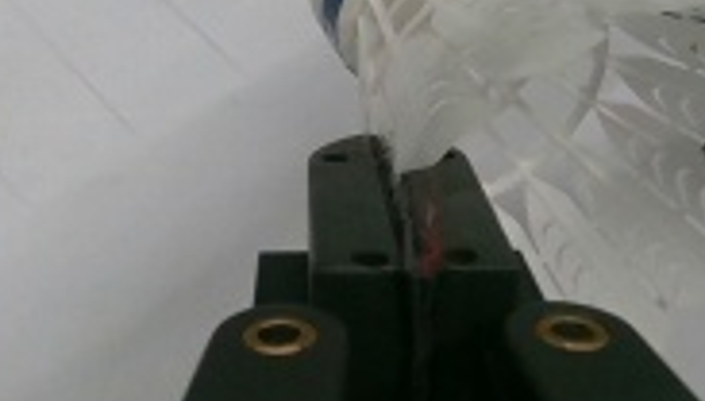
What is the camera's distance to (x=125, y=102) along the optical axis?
20.0cm

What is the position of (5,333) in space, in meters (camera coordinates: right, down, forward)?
(-0.070, 0.027, 0.167)

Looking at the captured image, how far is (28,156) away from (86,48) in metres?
0.03

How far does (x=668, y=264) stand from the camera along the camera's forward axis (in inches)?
5.13

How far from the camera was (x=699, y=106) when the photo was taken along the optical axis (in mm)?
112

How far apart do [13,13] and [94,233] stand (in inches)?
2.67

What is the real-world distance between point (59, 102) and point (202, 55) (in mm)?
36

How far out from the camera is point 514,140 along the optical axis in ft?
0.40

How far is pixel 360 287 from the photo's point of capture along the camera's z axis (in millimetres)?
86

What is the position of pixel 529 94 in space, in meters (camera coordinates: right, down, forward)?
(0.024, -0.014, 0.117)

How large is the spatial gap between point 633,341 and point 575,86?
0.04 meters

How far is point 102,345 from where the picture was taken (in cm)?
16.8

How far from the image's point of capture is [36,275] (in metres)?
0.17

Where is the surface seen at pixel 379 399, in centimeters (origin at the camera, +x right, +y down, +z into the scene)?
(0.3, 2.1, 8.7)

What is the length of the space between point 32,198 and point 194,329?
0.05 meters

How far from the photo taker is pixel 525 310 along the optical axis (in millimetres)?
82

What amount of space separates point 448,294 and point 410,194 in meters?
0.02

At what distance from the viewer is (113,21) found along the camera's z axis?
213mm
